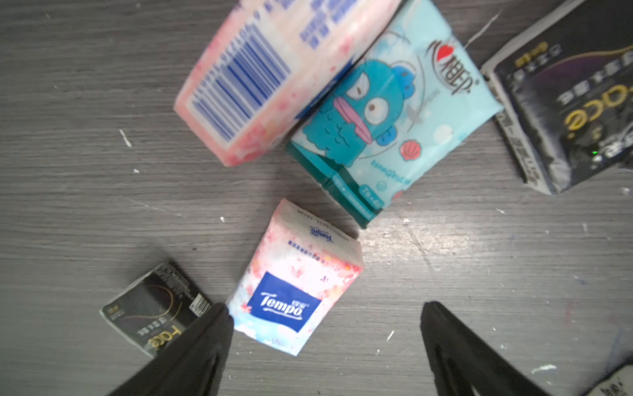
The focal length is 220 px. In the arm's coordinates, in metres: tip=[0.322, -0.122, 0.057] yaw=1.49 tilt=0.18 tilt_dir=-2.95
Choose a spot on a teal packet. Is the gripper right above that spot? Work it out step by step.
Teal packet: at (412, 99)
Where the gripper would land: (322, 294)
Offset right in the picture ≈ 0.033 m
Offset up in the picture ≈ 0.082 m
Picture right, in the arm's axes = (cos(yaw), sin(yaw)) = (cos(1.49), sin(1.49)) = (0.081, 0.997)
Picture up, in the arm's axes = (-sin(yaw), cos(yaw)) = (-0.997, 0.081)
Move = offset right × picture right + offset up × picture up = 0.033 × (0.081, 0.997) + 0.082 × (-0.997, 0.081) = (-0.079, 0.040) m
Goal = tip + move = (0.322, -0.122) + (-0.079, 0.040) = (0.243, -0.082) m
Length of the move = √((-0.079)² + 0.040²) = 0.089 m
Lined up (within 0.02 m)? 0.089 ≥ 0.02, so no
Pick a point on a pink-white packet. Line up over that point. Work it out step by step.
Pink-white packet: at (284, 47)
Where the gripper would land: (322, 294)
Offset right in the picture ≈ -0.010 m
Offset up in the picture ≈ 0.095 m
Picture right, in the arm's axes = (cos(yaw), sin(yaw)) = (cos(1.49), sin(1.49)) = (0.081, 0.997)
Picture up, in the arm's axes = (-sin(yaw), cos(yaw)) = (-0.997, 0.081)
Move = offset right × picture right + offset up × picture up = -0.010 × (0.081, 0.997) + 0.095 × (-0.997, 0.081) = (-0.096, -0.002) m
Goal = tip + move = (0.322, -0.122) + (-0.096, -0.002) = (0.226, -0.124) m
Length of the move = √((-0.096)² + (-0.002)²) = 0.096 m
Lined up to begin with (within 0.02 m)? 0.096 ≥ 0.02, so no
